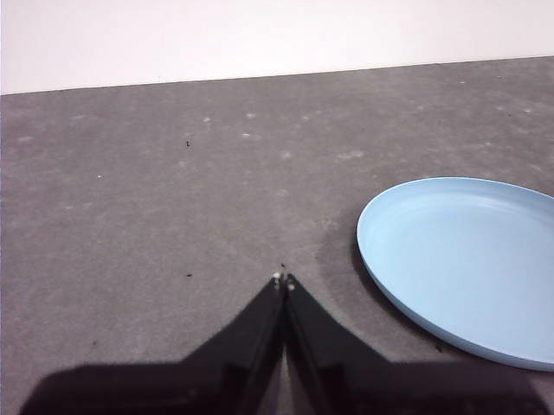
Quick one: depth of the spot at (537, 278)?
11.5 in
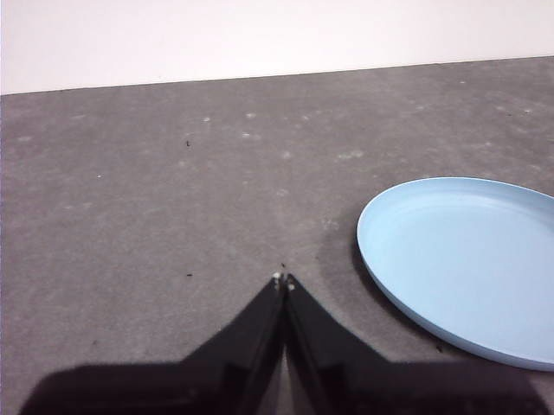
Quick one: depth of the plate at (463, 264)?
12.0 in
